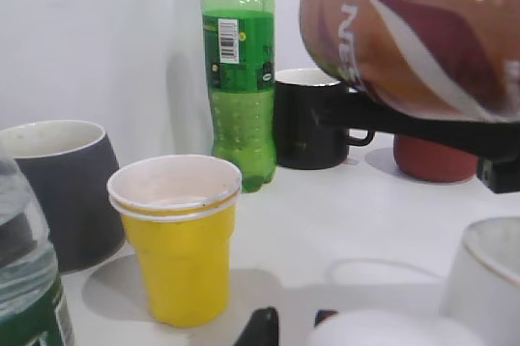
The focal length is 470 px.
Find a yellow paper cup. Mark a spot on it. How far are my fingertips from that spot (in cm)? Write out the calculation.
Where the fingertips would meet: pixel (293, 340), depth: about 12.0 cm
Yellow paper cup: pixel (176, 238), depth: about 24.1 cm
Ahead = object depth - fingertip depth = 24.1 - 12.0 = 12.1 cm
Right of the fingertips: about -5.7 cm
Down from the fingertips: about -2.0 cm
Total distance = sqrt(ahead^2 + right^2 + down^2) = sqrt(12.1^2 + (-5.7)^2 + (-2.0)^2) = 13.5 cm
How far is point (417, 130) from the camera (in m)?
0.175
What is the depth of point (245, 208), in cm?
41.1
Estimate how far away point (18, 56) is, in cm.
37.1
